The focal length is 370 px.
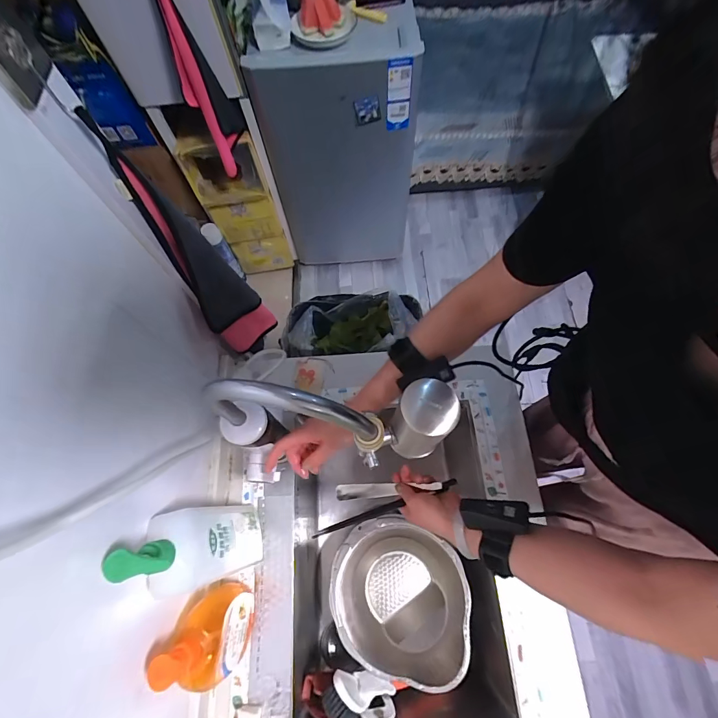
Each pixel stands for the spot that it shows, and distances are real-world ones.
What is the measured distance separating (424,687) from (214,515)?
413 mm

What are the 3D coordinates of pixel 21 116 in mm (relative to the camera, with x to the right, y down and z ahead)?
(-273, -196, 298)

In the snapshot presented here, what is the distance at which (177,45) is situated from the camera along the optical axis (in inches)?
31.29

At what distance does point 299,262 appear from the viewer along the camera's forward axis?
5.343ft

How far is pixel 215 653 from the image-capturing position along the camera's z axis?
45.1 centimetres

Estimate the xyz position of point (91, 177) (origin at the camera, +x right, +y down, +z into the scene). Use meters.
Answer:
(-0.262, -0.178, 0.361)

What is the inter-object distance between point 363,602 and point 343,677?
138mm

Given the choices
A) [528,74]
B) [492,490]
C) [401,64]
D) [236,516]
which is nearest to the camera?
[236,516]

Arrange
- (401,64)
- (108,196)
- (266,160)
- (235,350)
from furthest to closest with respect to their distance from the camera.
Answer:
(266,160) > (401,64) > (235,350) > (108,196)

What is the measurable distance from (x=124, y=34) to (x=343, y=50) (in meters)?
0.492

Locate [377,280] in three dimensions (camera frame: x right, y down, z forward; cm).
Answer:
(8.5, -36.3, 169.5)

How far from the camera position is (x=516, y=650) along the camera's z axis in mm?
518

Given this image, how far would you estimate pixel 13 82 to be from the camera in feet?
0.910

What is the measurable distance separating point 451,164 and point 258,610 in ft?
5.749

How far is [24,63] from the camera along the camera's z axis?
284 mm

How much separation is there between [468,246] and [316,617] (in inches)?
60.23

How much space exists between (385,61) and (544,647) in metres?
1.270

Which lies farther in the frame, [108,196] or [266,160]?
[266,160]

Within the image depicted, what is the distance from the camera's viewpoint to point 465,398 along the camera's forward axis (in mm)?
658

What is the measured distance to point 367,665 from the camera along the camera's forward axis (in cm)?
57.6

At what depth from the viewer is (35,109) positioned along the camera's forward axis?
295 mm

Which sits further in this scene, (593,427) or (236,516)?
(236,516)
